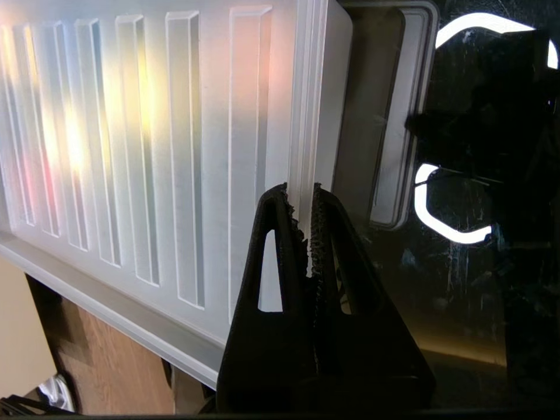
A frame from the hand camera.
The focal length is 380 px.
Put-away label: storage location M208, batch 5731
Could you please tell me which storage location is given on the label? The storage location is M208.
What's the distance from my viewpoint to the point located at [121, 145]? Depth: 20.2 centimeters.
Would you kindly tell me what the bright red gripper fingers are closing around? The gripper fingers are actually black, and they are around the edge of a pale, translucent plastic piece.
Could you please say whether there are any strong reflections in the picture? Yes, there are bright white reflections on the dark glossy surface and colourful glare on the ribbed plastic.
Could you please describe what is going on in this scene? A black gripper has its two jaws on either side of the edge of a pale, translucent plastic piece with raised ribs. To the right is a dark, glossy surface showing bright white reflections. A patch of brown wood-look surface is visible at the lower left.
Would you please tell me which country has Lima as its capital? Peru
